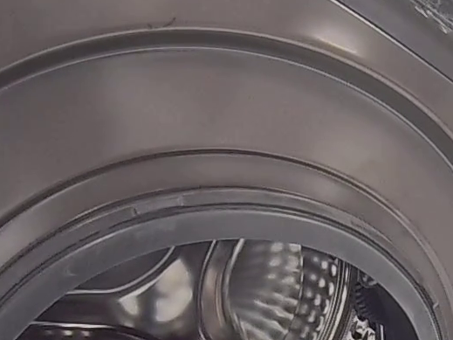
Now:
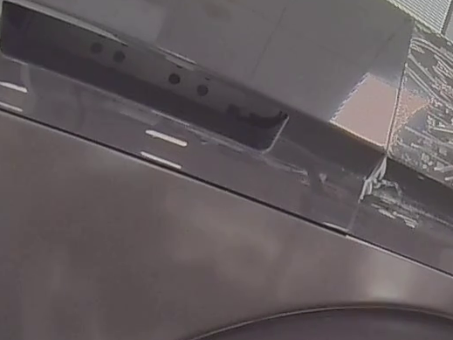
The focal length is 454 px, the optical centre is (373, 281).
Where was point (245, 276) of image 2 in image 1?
out of view
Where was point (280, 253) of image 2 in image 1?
out of view
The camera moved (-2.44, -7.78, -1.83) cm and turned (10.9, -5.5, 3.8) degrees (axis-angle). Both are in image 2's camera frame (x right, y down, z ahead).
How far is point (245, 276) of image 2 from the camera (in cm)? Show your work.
Same point in image 1: out of view, so can't triangulate
Depth: about 18.9 cm
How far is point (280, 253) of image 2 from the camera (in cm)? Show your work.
Same point in image 1: out of view, so can't triangulate
Depth: about 19.5 cm
